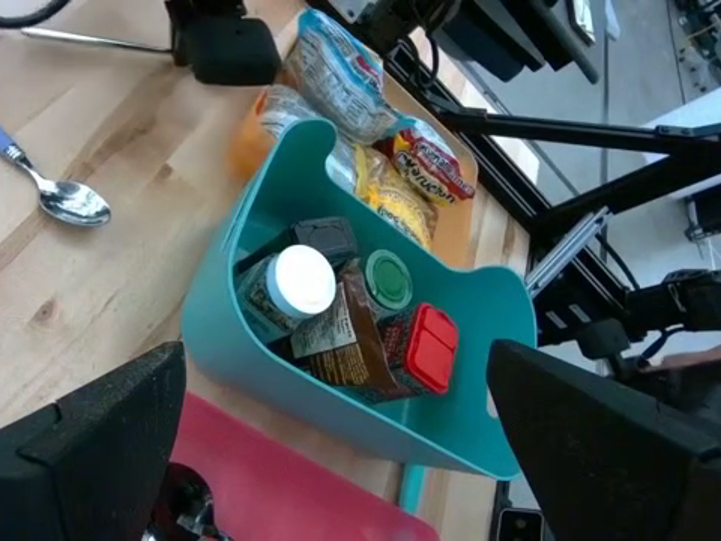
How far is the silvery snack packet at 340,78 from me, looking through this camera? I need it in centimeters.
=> 42.7
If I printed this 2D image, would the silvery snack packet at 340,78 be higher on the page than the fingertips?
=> yes
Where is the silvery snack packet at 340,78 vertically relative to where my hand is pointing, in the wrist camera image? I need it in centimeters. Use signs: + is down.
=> -7.2
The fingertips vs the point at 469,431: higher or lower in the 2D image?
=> higher
